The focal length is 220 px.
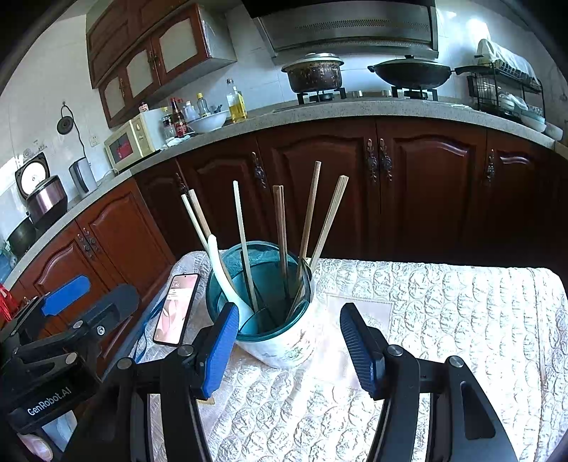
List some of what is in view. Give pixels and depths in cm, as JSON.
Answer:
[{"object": "white spoon", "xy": [222, 273], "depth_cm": 23.9}, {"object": "quilted table cloth", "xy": [443, 320], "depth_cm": 24.5}, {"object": "teal insert", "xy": [269, 273], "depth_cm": 28.6}, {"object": "phone", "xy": [176, 309], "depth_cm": 38.8}]

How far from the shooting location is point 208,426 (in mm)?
215

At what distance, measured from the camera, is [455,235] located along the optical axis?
2.194ft

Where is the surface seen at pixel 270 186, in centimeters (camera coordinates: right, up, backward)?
(-5.8, 24.8, -79.9)

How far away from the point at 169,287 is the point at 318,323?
1.080 feet

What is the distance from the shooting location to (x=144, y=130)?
0.957m

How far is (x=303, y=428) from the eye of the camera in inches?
7.95

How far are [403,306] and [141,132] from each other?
4.872 ft

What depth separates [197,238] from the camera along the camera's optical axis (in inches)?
43.84

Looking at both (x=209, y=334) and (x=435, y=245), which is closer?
(x=209, y=334)

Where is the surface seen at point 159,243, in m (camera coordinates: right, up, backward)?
(-0.778, 0.052, -1.192)

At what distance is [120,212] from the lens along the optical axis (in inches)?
35.78

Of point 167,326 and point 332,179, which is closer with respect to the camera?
point 167,326

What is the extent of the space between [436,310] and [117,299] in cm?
35.8

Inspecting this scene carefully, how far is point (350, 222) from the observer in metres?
0.799

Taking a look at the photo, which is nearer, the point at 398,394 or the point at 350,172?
the point at 398,394

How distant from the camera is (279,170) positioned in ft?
2.449

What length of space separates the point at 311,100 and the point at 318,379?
38.33 inches
